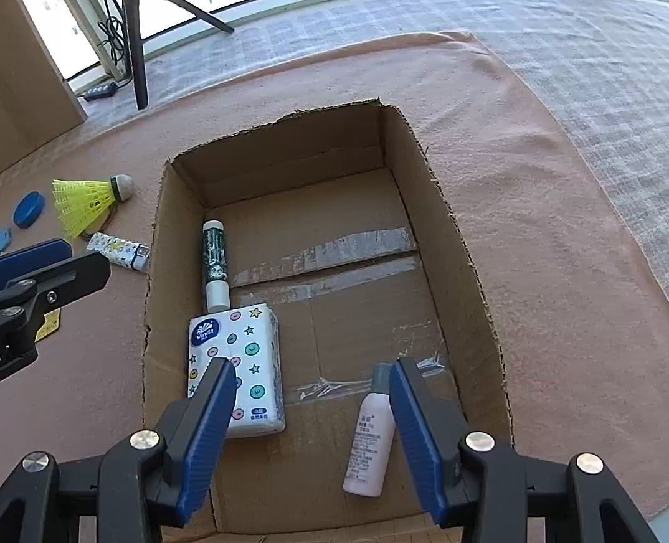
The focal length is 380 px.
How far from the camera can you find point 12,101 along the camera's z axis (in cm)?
36.4

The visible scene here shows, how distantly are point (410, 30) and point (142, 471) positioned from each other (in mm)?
503

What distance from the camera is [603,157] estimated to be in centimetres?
27.2

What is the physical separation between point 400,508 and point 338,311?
4.89 inches

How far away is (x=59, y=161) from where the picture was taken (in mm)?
397

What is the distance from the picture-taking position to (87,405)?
0.768ft

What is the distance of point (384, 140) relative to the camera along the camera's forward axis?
26.7 cm

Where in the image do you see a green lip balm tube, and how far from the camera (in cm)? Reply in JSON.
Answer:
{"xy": [213, 263], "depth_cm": 24.7}

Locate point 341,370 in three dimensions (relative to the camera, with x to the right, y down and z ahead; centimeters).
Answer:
(0.5, 5.8, 22.0)

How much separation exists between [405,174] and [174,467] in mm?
224

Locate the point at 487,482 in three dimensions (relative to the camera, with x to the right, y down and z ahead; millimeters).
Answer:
(31, 42, 64)

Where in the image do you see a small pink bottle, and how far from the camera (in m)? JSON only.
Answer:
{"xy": [369, 437], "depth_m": 0.178}

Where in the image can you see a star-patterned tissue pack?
(240,365)

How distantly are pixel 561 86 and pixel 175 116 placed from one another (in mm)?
427

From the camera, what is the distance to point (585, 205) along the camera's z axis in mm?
251

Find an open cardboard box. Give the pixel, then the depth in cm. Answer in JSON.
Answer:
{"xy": [452, 236], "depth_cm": 18.8}

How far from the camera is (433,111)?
318 mm

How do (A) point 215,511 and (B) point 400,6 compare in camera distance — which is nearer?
(A) point 215,511

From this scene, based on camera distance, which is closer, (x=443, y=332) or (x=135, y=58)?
(x=443, y=332)

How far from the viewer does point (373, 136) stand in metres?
0.26

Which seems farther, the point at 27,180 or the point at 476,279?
the point at 27,180
